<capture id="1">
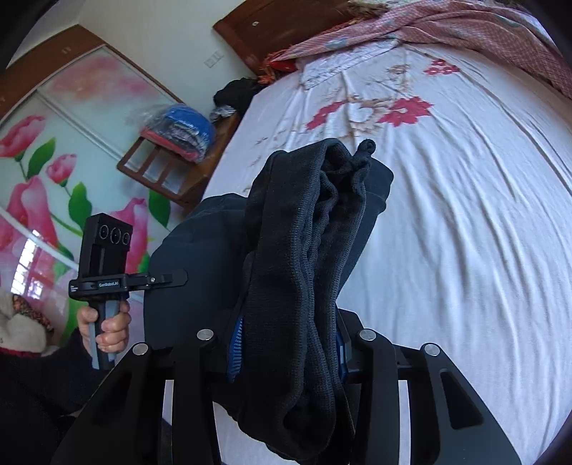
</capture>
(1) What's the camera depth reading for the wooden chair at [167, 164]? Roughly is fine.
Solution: 1176 millimeters.
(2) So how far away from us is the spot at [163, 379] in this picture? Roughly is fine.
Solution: 60 millimeters.
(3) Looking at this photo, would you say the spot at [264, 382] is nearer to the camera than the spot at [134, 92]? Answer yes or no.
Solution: Yes.
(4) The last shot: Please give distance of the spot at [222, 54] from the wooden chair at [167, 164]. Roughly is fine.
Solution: 1100 millimeters.
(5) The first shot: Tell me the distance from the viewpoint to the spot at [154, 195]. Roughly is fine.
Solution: 1379 millimeters.
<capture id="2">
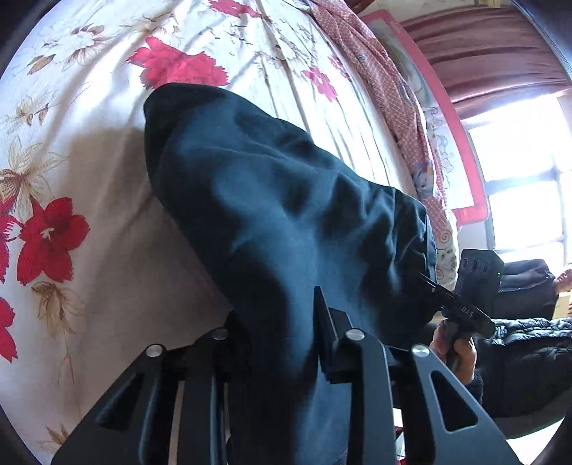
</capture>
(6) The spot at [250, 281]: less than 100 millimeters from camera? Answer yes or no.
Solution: Yes.
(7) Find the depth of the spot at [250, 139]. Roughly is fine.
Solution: 116 millimeters.
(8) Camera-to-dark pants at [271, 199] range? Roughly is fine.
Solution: 106 millimeters.
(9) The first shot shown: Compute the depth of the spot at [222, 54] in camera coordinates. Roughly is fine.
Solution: 1295 millimeters.
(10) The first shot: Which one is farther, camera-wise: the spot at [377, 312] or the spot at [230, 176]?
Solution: The spot at [230, 176].
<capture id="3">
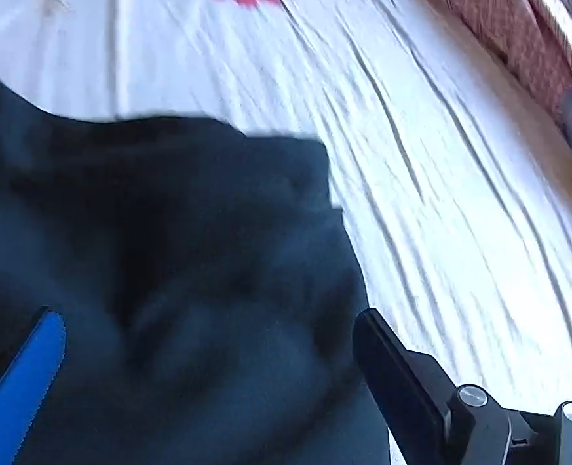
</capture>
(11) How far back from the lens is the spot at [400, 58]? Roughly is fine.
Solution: 377 millimeters.
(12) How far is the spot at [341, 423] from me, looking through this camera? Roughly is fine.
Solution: 144 millimeters.
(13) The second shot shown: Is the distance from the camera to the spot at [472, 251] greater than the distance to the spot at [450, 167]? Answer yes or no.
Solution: No.
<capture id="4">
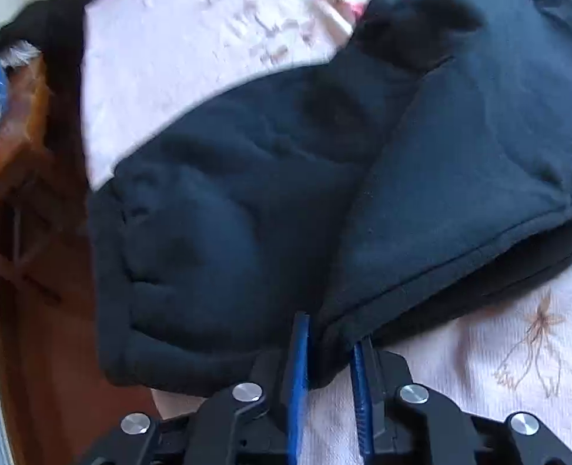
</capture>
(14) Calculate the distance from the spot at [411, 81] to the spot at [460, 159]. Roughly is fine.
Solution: 96 millimeters.
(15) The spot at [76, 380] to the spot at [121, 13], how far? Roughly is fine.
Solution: 937 millimeters.
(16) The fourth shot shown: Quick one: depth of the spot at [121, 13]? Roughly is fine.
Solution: 647 millimeters.
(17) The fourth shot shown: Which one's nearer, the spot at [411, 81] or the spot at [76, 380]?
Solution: The spot at [411, 81].
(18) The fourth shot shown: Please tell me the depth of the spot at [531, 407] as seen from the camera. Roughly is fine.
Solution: 129 millimeters.
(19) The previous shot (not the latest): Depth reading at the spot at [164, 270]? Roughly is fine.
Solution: 143 millimeters.
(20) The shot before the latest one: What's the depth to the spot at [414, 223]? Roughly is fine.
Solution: 263 millimeters.
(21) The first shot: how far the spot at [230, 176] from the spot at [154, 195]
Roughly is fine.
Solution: 1080 millimeters.
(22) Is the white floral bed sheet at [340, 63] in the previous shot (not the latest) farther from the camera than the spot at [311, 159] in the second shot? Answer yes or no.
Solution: Yes.
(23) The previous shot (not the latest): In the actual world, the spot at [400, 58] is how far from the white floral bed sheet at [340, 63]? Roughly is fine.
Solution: 95 millimeters.
